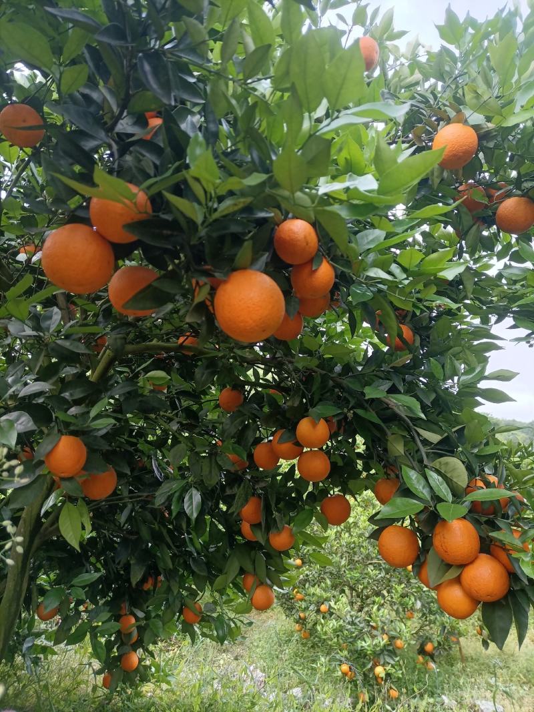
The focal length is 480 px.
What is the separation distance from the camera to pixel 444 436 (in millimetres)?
979

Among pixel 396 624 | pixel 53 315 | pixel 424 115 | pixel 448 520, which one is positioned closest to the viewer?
pixel 448 520

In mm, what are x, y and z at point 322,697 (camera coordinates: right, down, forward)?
(298, 1826, 2586)

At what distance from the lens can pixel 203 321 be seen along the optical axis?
0.64 m

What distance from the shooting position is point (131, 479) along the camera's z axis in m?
1.52

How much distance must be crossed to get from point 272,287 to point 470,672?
185 inches

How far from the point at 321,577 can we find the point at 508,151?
365cm

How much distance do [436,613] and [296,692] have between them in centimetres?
150

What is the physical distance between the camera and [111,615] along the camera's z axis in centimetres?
172

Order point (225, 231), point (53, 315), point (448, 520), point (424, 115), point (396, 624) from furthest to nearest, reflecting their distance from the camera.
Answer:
point (396, 624)
point (424, 115)
point (53, 315)
point (448, 520)
point (225, 231)

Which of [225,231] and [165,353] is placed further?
[165,353]

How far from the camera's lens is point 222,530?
5.27ft

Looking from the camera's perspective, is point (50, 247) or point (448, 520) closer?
point (50, 247)

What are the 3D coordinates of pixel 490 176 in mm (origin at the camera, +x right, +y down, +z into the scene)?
(547, -440, 1187)

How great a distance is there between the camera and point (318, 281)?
2.20 feet

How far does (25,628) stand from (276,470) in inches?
80.5

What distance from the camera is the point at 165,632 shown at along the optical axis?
5.64ft

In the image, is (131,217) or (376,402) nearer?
(131,217)

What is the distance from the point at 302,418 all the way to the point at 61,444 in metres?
0.53

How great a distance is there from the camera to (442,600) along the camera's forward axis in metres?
0.85

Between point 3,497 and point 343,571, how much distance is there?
2948mm

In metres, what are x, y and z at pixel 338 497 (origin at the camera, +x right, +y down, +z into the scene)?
(0.19, 0.37, 1.27)

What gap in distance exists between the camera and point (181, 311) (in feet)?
3.09
